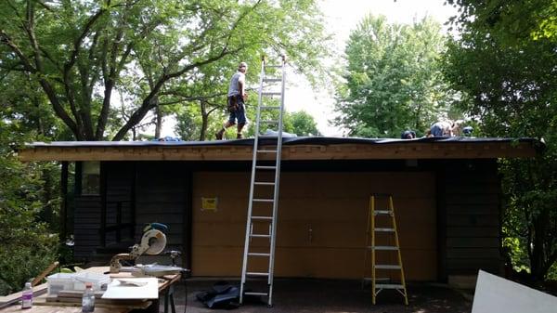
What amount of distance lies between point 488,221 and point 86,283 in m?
6.77

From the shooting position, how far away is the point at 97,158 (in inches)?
312

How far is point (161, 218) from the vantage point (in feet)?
28.4

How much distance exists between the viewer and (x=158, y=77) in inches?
714

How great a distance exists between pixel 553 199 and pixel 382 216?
268 centimetres

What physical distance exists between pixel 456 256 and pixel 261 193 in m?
3.60

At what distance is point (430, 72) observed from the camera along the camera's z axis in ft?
85.8

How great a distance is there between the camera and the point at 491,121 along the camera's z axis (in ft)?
32.6

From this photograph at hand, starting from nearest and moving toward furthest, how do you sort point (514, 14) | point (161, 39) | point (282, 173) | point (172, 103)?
point (514, 14), point (282, 173), point (161, 39), point (172, 103)

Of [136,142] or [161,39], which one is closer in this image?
[136,142]

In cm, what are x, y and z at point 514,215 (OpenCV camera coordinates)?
(495, 125, 973)

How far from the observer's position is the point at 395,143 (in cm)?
706

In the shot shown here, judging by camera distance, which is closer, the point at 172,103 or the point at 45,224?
the point at 45,224

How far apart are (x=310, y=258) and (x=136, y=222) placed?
3.33 metres

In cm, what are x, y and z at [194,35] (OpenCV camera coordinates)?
(-287, -412, 1586)

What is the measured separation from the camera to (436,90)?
26031 millimetres

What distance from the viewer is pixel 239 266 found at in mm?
8641

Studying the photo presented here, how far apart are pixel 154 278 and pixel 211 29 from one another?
12582 mm

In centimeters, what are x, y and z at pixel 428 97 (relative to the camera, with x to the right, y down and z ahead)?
(839, -333, 2598)

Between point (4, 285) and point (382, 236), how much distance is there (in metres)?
6.14

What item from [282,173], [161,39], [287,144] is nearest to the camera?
[287,144]

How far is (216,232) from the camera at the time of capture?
28.7ft
